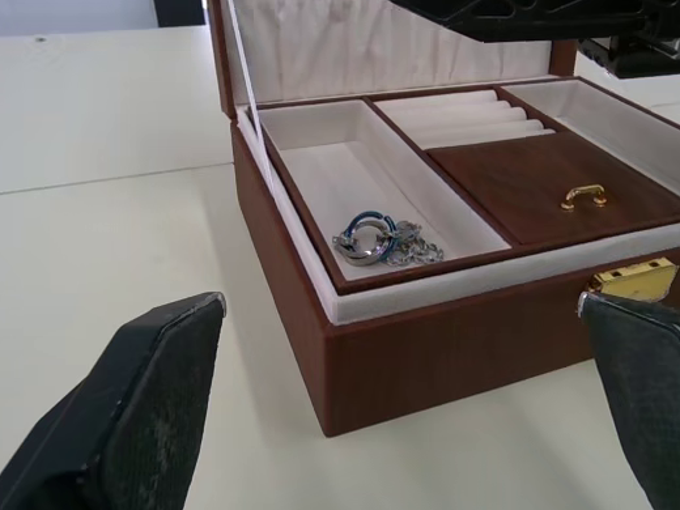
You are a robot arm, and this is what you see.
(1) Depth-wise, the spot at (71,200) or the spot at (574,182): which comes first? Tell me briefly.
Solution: The spot at (574,182).
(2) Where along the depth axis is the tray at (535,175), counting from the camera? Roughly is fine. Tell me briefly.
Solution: Depth: 8 inches.
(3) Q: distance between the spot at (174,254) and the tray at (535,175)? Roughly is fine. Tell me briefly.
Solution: Estimated: 7 inches.
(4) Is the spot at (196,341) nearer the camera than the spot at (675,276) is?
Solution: Yep.
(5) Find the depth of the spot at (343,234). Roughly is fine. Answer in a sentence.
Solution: It's 8 inches away.
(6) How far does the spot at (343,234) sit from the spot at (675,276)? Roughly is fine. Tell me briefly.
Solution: Roughly 5 inches in a straight line.
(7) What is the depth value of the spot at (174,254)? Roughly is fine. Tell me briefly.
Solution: 10 inches from the camera.
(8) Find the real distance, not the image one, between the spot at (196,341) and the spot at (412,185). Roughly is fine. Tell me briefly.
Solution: Around 7 inches, point to point.
